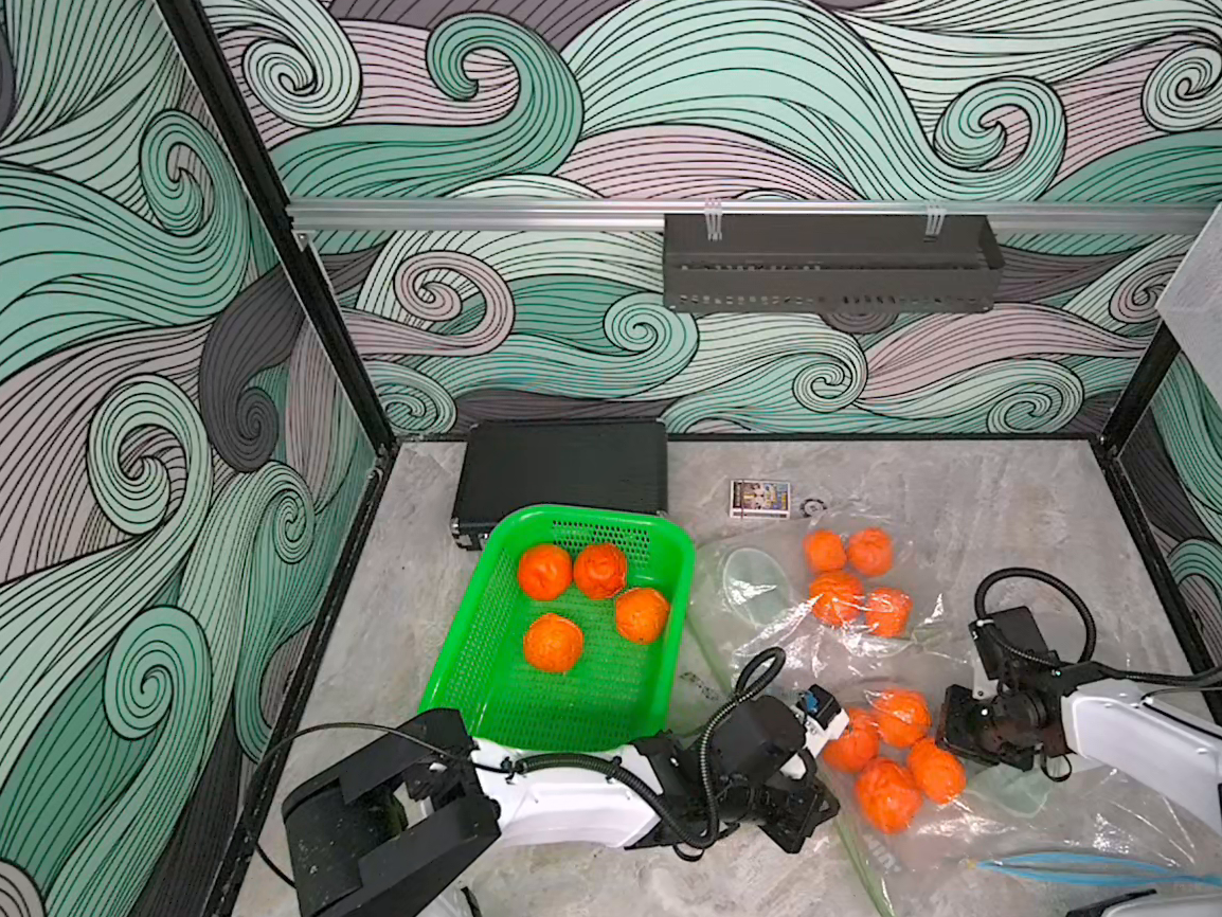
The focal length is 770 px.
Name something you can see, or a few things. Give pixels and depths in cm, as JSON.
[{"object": "orange fruit taken out", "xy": [546, 570], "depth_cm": 98.7}, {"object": "small card box", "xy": [750, 499], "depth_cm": 113.5}]
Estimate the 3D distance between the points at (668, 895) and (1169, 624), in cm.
73.7
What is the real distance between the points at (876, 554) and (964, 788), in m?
0.32
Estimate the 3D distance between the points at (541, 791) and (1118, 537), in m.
0.94
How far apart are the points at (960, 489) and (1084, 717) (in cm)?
57.9
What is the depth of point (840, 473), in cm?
119.7
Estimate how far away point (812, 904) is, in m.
0.80
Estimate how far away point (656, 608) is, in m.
0.96
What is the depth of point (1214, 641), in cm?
104.2
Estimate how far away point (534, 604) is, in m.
1.03
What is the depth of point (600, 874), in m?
0.82
